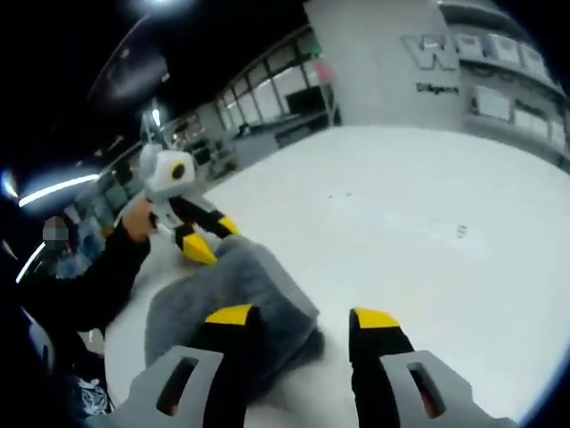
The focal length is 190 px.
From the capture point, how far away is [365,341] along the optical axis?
0.230 feet

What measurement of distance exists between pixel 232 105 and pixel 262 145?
3988 millimetres

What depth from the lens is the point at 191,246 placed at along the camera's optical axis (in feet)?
0.713

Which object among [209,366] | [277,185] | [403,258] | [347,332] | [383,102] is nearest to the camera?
[209,366]

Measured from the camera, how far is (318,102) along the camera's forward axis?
286.2cm

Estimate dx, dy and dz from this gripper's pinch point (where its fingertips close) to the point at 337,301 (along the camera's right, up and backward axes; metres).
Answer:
(0.029, -0.024, -0.050)

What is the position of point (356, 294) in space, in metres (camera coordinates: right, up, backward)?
(0.060, -0.073, -0.177)

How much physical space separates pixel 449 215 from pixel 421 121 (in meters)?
2.298

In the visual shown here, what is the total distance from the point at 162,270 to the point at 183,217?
167 millimetres

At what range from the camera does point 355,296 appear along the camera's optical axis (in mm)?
175

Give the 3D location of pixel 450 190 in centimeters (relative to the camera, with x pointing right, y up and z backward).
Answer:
(26.7, 5.8, -24.9)

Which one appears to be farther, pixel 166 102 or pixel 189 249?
pixel 166 102

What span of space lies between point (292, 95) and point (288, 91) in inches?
13.70

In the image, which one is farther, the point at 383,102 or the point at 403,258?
the point at 383,102

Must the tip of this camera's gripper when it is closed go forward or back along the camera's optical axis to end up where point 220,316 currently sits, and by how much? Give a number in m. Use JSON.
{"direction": "back", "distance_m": 0.037}

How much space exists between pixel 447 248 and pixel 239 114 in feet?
19.792

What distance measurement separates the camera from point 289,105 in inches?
132.53

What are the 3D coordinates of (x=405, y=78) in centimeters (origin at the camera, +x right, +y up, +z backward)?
(126.1, 170.6, -144.4)

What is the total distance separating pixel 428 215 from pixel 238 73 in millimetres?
5529

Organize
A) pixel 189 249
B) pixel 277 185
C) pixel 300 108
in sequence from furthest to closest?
pixel 300 108, pixel 277 185, pixel 189 249

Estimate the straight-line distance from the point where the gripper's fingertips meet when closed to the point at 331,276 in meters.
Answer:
0.082

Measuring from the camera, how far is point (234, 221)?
0.385 metres

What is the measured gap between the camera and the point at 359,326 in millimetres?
84

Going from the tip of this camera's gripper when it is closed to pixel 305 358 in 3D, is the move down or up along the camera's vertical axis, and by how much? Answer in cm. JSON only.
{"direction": "down", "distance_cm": 6.5}

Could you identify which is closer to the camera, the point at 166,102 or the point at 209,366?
the point at 209,366

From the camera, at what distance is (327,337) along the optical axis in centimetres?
15.0

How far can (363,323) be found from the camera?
8.6 cm
